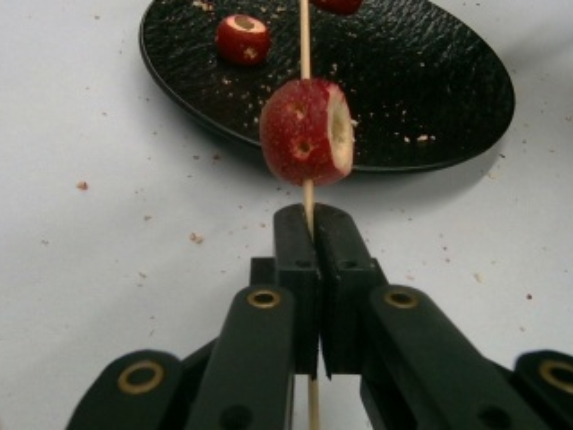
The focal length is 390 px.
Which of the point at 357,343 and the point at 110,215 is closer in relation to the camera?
the point at 357,343

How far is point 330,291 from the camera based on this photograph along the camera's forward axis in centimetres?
7.9

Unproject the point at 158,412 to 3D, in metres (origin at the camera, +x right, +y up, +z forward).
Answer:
(-0.017, -0.026, 0.049)

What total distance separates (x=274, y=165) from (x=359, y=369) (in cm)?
5.0

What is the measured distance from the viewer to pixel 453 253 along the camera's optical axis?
168 millimetres

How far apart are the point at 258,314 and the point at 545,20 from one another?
40.6cm

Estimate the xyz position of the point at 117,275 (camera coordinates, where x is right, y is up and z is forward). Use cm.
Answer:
(-6.1, -2.2, 13.6)

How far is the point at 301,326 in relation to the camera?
78 mm

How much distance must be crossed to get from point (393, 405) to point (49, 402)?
99 millimetres

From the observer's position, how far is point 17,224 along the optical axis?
141 millimetres

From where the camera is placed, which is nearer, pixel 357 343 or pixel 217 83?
pixel 357 343

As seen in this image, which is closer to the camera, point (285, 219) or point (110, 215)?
point (285, 219)

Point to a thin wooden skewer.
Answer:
[305, 54]

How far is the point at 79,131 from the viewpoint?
17.6 centimetres

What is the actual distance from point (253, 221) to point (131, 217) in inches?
1.92

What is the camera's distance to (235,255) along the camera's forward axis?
0.490 ft

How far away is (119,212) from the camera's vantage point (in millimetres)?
152

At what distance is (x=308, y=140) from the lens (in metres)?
0.09
